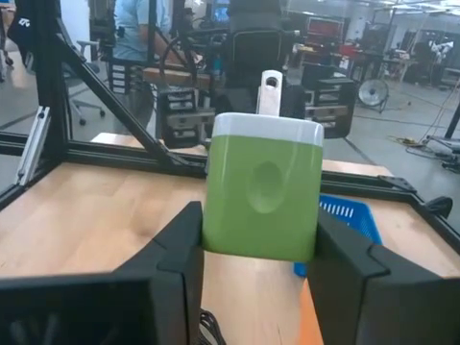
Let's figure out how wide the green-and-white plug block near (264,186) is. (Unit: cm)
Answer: It's about 2.9 centimetres across.
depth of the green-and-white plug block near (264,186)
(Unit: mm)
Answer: Approximately 80 millimetres.
